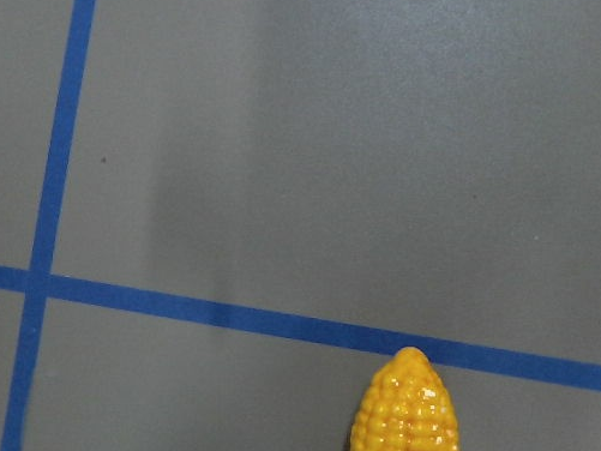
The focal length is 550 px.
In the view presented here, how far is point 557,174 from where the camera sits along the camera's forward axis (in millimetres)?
218

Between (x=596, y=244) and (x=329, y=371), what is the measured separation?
0.381 feet

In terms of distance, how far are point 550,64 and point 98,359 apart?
222mm

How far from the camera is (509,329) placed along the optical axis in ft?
0.721

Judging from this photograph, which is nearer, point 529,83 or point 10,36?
point 529,83

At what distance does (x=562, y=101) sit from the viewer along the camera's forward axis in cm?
21.9

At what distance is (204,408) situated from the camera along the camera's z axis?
23.2cm

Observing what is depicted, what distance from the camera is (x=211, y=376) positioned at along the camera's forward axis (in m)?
0.231

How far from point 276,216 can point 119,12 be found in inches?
4.44

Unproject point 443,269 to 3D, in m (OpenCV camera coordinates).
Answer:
(0.057, 0.017, 0.222)

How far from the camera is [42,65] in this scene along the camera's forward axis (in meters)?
0.240

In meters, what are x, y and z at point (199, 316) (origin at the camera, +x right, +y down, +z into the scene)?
(-0.042, 0.038, 0.232)

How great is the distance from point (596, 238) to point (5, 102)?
0.254 m

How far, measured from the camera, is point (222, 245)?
231mm

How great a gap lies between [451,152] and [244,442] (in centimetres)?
14.5

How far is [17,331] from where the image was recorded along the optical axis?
24.0 centimetres

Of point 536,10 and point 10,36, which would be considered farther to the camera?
point 10,36

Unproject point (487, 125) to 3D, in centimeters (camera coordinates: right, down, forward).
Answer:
(7.5, -4.0, 22.1)

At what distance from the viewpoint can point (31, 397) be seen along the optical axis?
239mm

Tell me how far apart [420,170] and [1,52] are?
191mm
